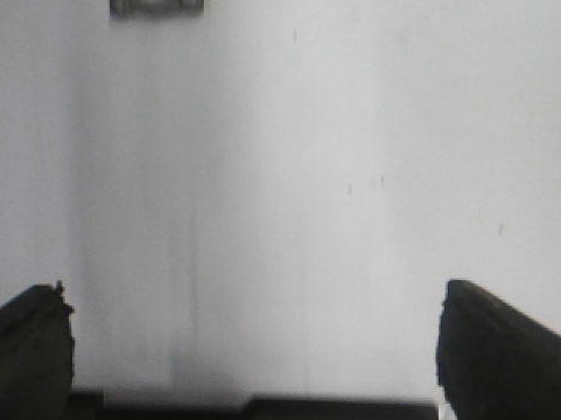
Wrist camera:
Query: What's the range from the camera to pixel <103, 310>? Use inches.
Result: Pixel <103, 310> has a depth from the camera of 12.6in.
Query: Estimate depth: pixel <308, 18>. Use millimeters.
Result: Seen from the camera, pixel <308, 18> lies at a depth of 304mm.
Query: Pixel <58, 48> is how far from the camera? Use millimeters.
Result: Relative to the camera, pixel <58, 48> sits at a depth of 324mm.
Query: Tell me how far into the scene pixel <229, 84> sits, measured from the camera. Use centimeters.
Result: The estimated depth of pixel <229, 84> from the camera is 31.0cm.
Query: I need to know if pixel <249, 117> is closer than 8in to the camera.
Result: No
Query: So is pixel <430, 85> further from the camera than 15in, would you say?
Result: No
